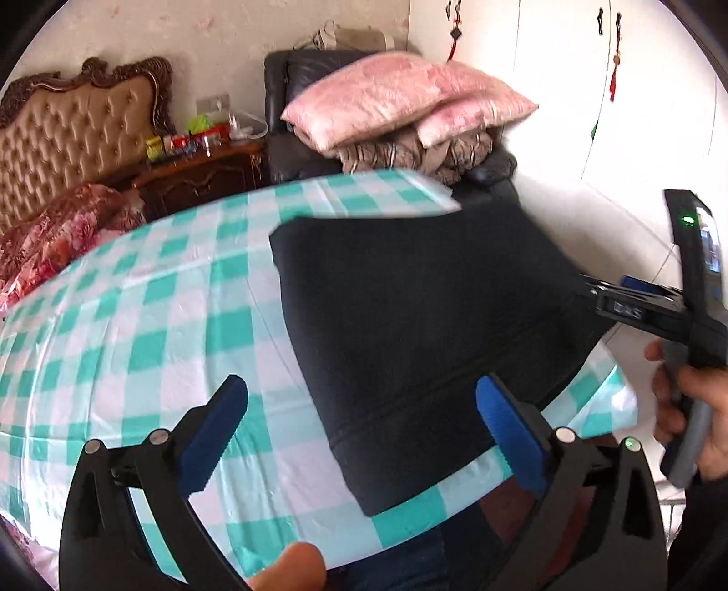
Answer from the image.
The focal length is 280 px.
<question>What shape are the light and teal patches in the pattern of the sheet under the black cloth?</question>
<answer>Roughly square</answer>
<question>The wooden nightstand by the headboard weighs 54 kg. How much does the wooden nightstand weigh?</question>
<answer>54 kg</answer>
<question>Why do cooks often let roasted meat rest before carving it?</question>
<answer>Resting helps the meat hold on to its juices when it is cut.</answer>
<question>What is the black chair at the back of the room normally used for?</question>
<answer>It is normally used for sitting on.</answer>
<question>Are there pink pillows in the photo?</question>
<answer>Yes, there are pink pillows piled on the black chair.</answer>
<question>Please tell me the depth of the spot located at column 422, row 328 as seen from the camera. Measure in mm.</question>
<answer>Approx. 262 millimeters</answer>
